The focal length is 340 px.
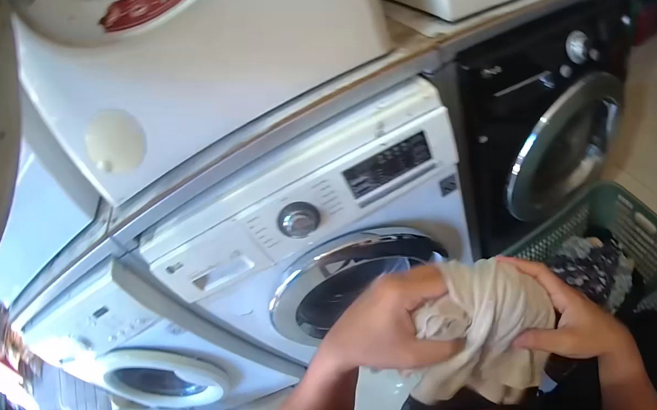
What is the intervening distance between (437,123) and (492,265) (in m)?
0.305

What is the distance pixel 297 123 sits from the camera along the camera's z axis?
50.2 centimetres

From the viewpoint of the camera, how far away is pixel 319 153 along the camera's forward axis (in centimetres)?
51.9

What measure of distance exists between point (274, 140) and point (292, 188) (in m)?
0.078

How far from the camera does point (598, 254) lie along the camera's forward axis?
2.655 ft

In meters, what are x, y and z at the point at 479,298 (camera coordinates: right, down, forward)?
(0.115, 0.079, 0.245)

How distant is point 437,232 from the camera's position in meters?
0.696

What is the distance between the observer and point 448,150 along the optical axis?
54.1 centimetres

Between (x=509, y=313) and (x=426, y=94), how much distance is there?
373mm

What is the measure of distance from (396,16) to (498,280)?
558 millimetres

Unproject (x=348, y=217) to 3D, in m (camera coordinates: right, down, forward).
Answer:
(0.034, 0.022, 0.578)

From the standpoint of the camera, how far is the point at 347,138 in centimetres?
51.7

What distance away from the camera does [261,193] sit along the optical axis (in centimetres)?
52.6

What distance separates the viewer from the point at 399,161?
0.532 meters

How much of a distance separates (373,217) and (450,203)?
0.574 ft

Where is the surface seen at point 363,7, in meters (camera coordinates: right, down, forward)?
(0.037, -0.281, 0.423)

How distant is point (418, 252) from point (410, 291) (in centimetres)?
57.9

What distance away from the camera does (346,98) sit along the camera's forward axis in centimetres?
50.6
